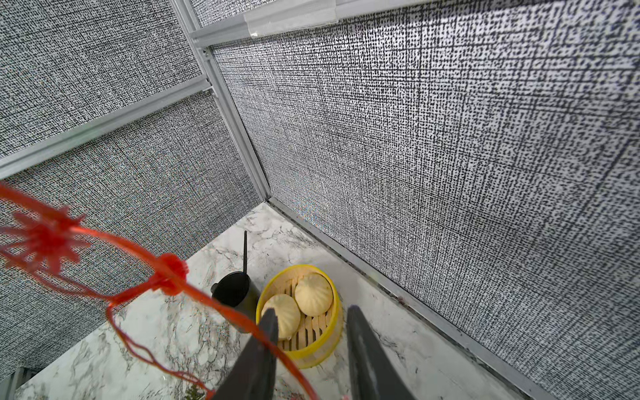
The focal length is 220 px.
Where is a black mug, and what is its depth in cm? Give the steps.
Position in the image: (236, 292)
Edges: (220, 280), (257, 302)
Span in pixels = √((257 − 220)² + (302 − 280)²) = 43 px
Actual span ≈ 9.5 cm
Depth = focal length × actual span ÷ span in pixels = 220 × 9.5 ÷ 43 = 48.6 cm
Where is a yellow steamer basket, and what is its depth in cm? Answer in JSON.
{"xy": [316, 342], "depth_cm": 37.7}
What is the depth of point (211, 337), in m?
0.498
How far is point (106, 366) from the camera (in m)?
0.505
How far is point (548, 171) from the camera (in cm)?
19.2
